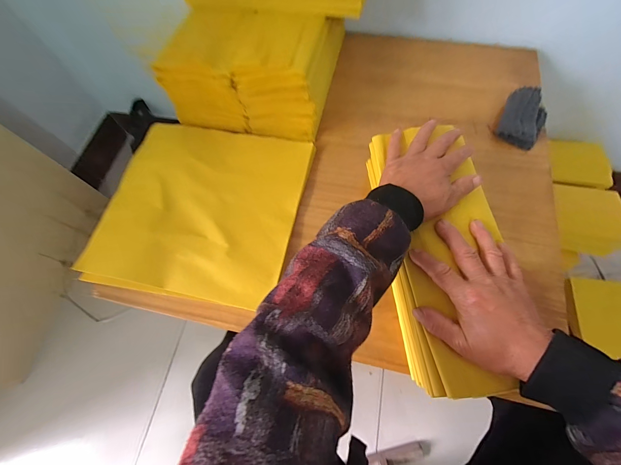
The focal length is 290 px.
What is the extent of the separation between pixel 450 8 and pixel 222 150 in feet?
3.531

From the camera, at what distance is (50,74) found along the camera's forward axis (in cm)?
89.0

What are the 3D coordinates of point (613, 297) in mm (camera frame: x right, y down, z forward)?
(777, 166, 733)

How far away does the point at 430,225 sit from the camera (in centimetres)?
33.3

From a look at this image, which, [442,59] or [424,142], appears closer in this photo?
[424,142]

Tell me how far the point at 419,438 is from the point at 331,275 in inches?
27.61

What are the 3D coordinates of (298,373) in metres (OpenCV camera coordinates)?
(-0.008, 0.089, 0.180)

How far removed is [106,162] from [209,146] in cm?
85.3

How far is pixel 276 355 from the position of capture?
0.186 m

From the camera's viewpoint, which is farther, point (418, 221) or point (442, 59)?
point (442, 59)

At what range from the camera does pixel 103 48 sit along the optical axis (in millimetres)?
1008

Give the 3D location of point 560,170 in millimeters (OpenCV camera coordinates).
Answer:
(639, -159, 730)

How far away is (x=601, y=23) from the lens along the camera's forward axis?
827mm

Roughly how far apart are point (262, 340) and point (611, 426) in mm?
253

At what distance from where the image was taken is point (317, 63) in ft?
1.491

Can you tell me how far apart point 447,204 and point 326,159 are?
0.244m

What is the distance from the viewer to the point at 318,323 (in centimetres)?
20.5

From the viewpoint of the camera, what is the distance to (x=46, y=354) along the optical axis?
85.5 cm

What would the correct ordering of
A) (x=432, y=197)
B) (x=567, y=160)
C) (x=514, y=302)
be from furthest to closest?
(x=567, y=160), (x=432, y=197), (x=514, y=302)

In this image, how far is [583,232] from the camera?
65.6cm

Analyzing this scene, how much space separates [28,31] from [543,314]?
1.403 meters

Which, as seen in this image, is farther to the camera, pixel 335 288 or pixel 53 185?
pixel 53 185

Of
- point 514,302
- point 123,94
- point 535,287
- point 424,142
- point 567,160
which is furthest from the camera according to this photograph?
point 123,94
